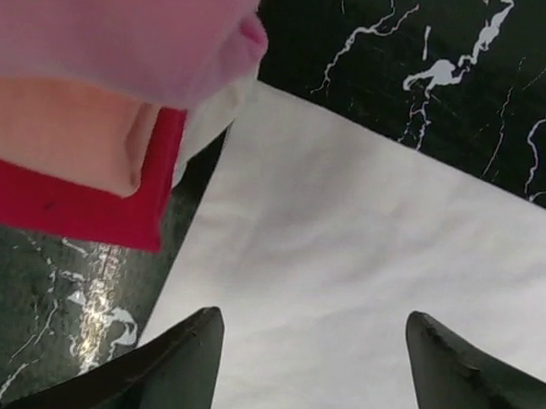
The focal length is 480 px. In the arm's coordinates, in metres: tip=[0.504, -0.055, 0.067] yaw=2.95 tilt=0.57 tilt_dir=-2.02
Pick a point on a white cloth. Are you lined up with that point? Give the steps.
White cloth: pixel (327, 232)
Where the gripper would land: (295, 273)
Offset right in the image ≈ 0.013 m
Offset up in the image ≈ 0.018 m
Image right, in the arm's axes = (cos(yaw), sin(yaw)) = (cos(2.95), sin(2.95)) = (-0.982, 0.190)
Image up, in the arm's axes = (-sin(yaw), cos(yaw)) = (-0.190, -0.982)
Move = offset right × image right + offset up × image up = 0.013 × (-0.982, 0.190) + 0.018 × (-0.190, -0.982) = (-0.016, -0.015) m
Target = tip + move = (0.504, -0.055) + (-0.016, -0.015) = (0.488, -0.070) m
Length of the move = √((-0.016)² + (-0.015)²) = 0.022 m
Lined up (within 0.02 m)? 0.022 ≥ 0.02, so no
